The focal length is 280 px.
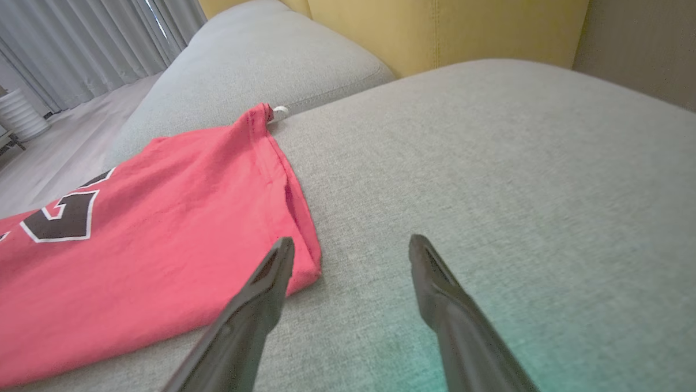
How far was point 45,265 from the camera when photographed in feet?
0.567

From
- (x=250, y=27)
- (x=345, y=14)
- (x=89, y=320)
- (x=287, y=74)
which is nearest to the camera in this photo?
(x=89, y=320)

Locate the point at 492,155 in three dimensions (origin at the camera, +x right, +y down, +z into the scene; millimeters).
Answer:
(94, -26, 188)

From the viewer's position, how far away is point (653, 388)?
3.24 inches

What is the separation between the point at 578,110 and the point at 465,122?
3.26 inches

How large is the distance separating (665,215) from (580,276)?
0.061 meters

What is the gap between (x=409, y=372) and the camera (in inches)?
3.99

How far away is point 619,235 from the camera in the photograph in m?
0.126

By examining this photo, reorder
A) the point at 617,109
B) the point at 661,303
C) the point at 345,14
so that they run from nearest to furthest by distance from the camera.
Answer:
1. the point at 661,303
2. the point at 617,109
3. the point at 345,14

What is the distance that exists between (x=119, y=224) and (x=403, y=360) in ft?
0.688

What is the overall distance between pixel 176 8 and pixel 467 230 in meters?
3.628

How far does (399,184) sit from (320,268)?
0.249 feet

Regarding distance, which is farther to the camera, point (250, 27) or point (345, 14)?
point (250, 27)

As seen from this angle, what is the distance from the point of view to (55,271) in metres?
0.170

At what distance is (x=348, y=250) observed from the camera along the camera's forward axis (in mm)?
149

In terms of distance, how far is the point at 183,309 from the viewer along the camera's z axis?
0.133 m

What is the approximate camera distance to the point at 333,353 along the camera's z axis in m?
0.111

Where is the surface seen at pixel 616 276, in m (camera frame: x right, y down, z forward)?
(0.112, 0.033, 0.113)

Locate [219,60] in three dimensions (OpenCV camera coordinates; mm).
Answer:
(-300, -316, 689)

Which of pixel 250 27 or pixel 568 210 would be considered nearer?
pixel 568 210

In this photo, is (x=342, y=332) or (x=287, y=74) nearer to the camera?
(x=342, y=332)

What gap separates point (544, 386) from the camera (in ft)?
0.293

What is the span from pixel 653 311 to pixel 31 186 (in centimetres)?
231.5
